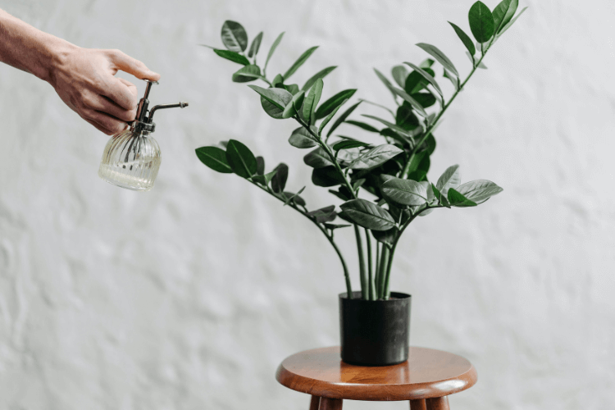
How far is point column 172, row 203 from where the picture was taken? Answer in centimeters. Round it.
about 179 centimeters
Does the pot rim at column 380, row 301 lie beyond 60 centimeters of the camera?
yes
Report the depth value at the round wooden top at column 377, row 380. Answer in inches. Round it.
about 48 inches
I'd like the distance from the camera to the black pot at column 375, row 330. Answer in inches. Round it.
about 51 inches
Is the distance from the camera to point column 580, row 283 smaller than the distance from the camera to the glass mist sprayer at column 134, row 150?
no
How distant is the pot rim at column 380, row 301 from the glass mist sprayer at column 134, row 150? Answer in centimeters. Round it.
about 44 centimeters
